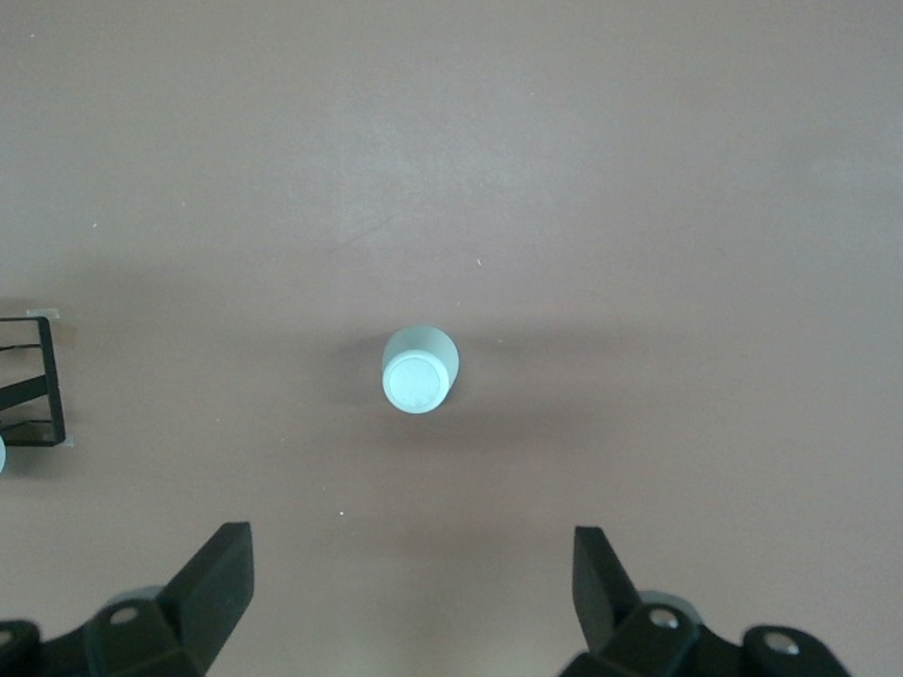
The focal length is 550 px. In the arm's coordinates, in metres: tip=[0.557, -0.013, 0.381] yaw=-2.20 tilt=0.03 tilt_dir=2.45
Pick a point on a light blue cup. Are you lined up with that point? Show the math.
Light blue cup: pixel (421, 360)
Where the gripper would land: (439, 356)
Offset right in the picture ~ -0.014 m
Offset up in the picture ~ -0.001 m
Picture right, in the arm's axes = (cos(yaw), sin(yaw)) = (cos(-2.20), sin(-2.20)) = (-0.589, -0.808)
Picture up, in the arm's axes = (-sin(yaw), cos(yaw)) = (0.808, -0.589)
Move = offset right * picture right + offset up * picture up = -0.014 * (-0.589, -0.808) + (-0.001) * (0.808, -0.589) = (0.007, 0.012) m
Goal = tip + move = (0.557, -0.013) + (0.007, 0.012) = (0.564, -0.001) m
Distance to move = sqrt(0.007**2 + 0.012**2) = 0.014 m
Lined up (within 0.02 m)? 0.014 < 0.02, so yes
